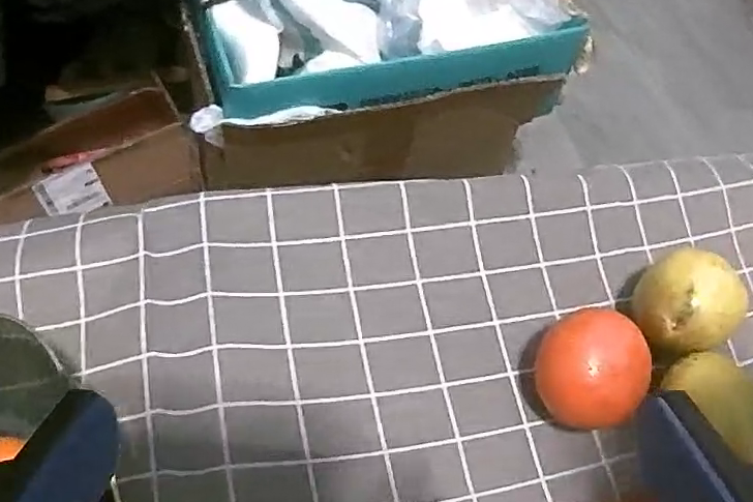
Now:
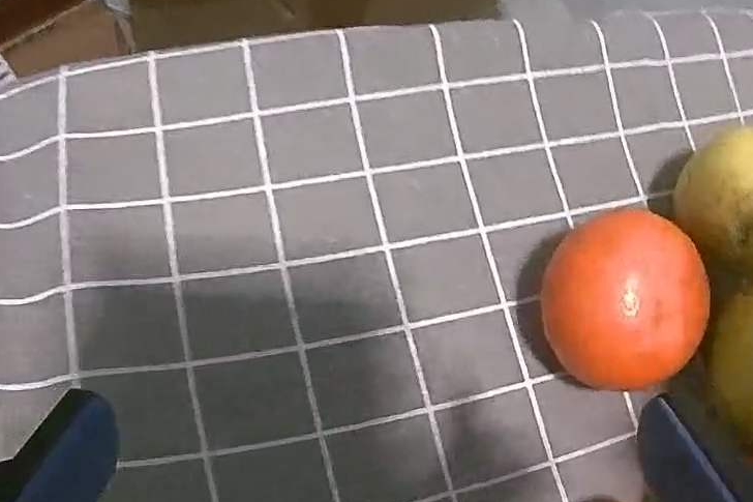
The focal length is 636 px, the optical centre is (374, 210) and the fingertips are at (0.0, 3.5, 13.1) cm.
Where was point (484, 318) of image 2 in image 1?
[496, 381]
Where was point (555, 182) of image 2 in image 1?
[548, 291]
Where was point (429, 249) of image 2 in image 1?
[460, 334]
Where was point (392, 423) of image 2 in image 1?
[432, 448]
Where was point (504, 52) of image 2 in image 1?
[514, 198]
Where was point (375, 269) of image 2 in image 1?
[423, 347]
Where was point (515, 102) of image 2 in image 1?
[521, 235]
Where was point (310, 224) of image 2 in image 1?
[379, 314]
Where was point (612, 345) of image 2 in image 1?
[582, 399]
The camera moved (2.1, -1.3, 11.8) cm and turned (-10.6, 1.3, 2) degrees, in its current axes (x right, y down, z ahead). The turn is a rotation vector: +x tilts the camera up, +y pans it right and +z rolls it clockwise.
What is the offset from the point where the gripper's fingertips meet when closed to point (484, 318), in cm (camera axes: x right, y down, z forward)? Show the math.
In image 1: (496, 381)
Lens distortion: too large to triangulate
Depth ≈ 24.4 cm
Right of the camera = (x - centre x) × depth / focal length = (484 - 374) × 24.4 / 636 = 4.2 cm
Down from the camera = (y - centre y) × depth / focal length = (318 - 210) × 24.4 / 636 = 4.1 cm
From the fingertips = (right, down, depth) - fingertips = (4.2, 4.1, 24.4) - (0.0, 3.5, 13.1) = (4.2, 0.6, 11.3) cm
Between the fingers? no
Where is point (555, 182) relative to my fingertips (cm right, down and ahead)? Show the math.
In image 1: (548, 291)
Lens distortion: too large to triangulate
Depth ≈ 27.1 cm
Right of the camera ≈ 7.9 cm
Down from the camera ≈ -1.2 cm
From the fingertips = (right, down, depth) - fingertips = (7.9, -1.2, 27.1) - (0.0, 3.5, 13.1) = (7.9, -4.7, 14.0) cm
Between the fingers? no
